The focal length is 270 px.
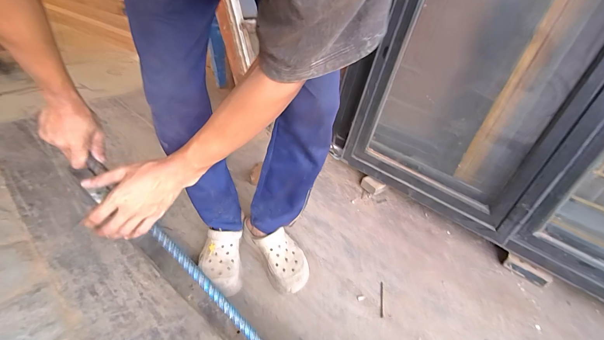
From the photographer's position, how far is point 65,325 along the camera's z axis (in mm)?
619

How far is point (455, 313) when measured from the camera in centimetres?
72.5

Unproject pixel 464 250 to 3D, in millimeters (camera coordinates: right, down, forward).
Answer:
(543, 270, 895)

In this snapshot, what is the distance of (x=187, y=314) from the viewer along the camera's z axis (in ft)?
2.170

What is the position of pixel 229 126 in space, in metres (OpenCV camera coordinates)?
(-0.095, -0.057, 0.351)

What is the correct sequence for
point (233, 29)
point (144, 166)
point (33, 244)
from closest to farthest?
point (144, 166) → point (33, 244) → point (233, 29)

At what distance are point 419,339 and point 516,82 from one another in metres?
0.839

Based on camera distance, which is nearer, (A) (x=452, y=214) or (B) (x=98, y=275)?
(B) (x=98, y=275)

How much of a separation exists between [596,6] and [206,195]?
3.570ft

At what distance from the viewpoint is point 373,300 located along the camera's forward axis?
729mm

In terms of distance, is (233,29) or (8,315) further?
(233,29)

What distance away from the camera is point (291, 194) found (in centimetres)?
66.3

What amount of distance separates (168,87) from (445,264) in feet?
2.977

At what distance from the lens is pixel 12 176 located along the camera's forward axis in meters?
0.985

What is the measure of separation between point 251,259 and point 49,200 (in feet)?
2.395

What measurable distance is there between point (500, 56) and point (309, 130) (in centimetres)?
80.3

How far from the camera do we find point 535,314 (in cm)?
73.0

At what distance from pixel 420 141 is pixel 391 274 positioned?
0.537 meters

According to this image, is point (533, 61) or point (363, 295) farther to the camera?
point (533, 61)

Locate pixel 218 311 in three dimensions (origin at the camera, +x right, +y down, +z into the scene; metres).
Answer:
(-0.181, 0.305, 0.578)

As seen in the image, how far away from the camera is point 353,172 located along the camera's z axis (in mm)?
1153

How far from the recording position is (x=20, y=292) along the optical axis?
667mm

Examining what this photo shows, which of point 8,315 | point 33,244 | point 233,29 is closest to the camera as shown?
point 8,315
